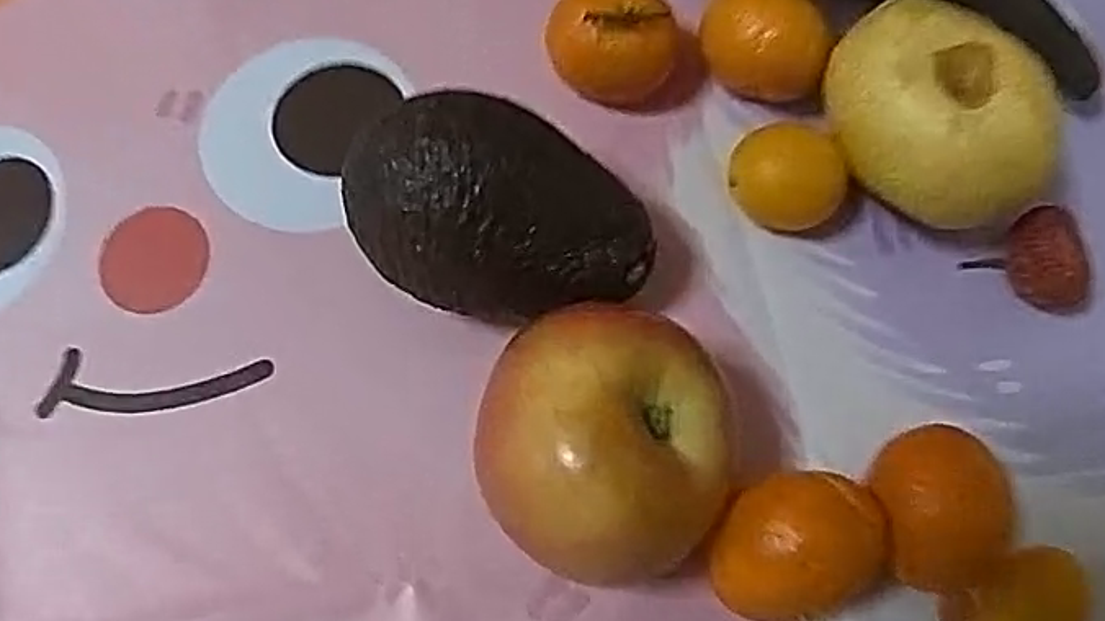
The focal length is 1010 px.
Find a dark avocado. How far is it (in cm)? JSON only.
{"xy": [476, 209], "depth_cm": 23.4}
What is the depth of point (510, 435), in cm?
22.1
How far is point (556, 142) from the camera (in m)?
0.24
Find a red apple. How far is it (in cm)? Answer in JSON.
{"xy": [603, 430], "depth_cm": 21.5}
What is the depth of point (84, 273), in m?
0.28
